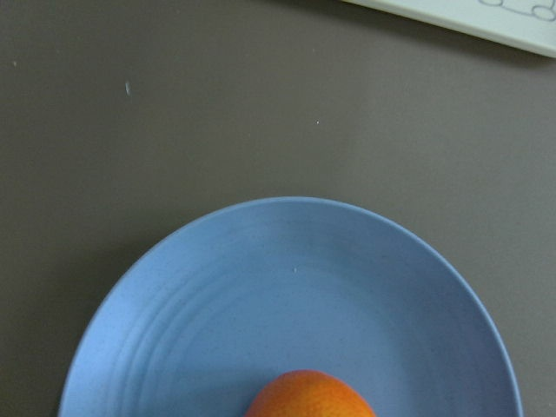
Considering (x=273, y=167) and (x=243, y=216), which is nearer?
(x=243, y=216)

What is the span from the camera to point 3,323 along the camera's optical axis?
0.22 metres

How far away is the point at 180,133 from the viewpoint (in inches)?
10.18

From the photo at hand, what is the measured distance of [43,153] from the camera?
25.0cm

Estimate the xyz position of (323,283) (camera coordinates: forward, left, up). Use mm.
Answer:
(233, -26, -44)

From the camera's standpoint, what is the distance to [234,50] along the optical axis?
275 millimetres

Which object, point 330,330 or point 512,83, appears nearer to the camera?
point 330,330

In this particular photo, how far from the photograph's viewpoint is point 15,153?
249 millimetres

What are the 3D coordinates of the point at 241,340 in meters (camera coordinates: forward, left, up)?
(0.225, 0.021, -0.075)

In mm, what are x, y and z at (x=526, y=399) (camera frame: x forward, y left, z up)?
(228, -142, -110)

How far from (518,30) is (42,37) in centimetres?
33.3

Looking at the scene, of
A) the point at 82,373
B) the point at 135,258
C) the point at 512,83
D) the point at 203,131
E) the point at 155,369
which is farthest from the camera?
the point at 512,83

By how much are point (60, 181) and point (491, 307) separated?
272mm

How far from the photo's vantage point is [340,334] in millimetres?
229

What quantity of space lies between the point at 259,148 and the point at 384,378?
0.510 ft

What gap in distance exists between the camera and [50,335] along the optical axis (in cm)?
22.4

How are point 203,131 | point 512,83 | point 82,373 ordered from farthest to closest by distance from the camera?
point 512,83, point 203,131, point 82,373

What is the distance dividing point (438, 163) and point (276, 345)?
0.505 feet

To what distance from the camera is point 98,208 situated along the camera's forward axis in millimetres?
244

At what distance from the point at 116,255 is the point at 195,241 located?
56mm

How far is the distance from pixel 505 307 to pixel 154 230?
21.6 cm

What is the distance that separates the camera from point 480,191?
25.9 cm

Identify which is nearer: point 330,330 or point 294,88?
point 330,330
